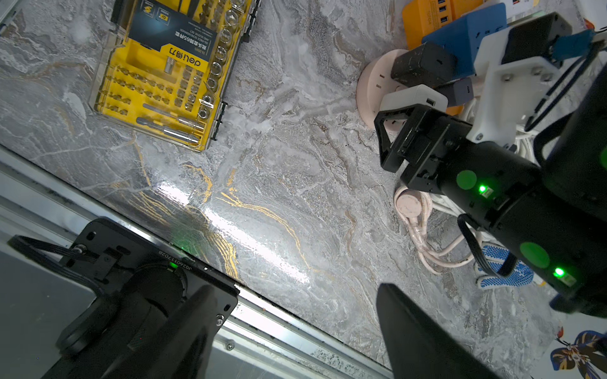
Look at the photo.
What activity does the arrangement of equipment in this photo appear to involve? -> Robot arm tabletop manipulation
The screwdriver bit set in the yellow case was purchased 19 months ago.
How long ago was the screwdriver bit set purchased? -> 19 months ago
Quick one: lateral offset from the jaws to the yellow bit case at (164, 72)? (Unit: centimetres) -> left: 13.6
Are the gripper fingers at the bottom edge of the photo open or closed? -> Open
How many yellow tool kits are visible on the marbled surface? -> One
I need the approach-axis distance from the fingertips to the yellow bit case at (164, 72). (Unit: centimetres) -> 17.6
